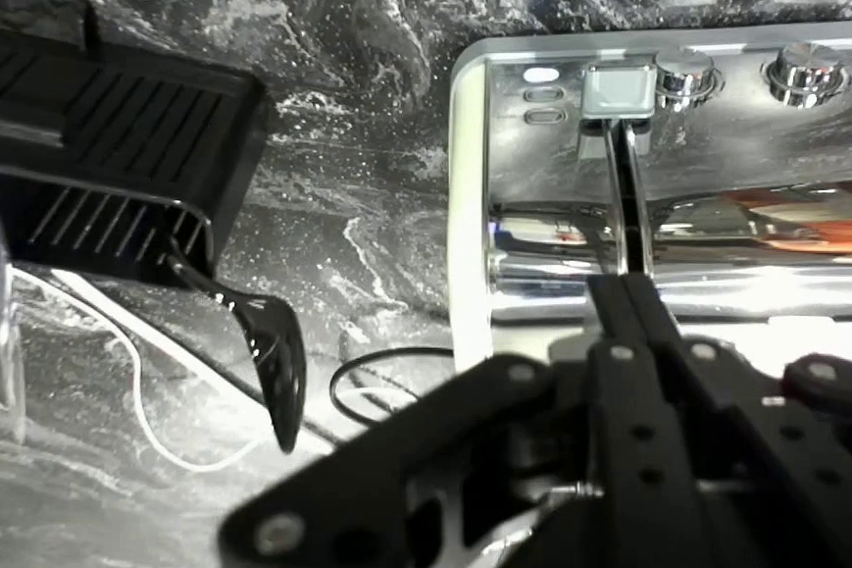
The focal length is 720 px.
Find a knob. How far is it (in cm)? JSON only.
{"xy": [805, 73], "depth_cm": 32.7}
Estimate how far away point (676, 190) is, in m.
0.291
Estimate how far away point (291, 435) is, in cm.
32.1
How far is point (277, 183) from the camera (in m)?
0.440
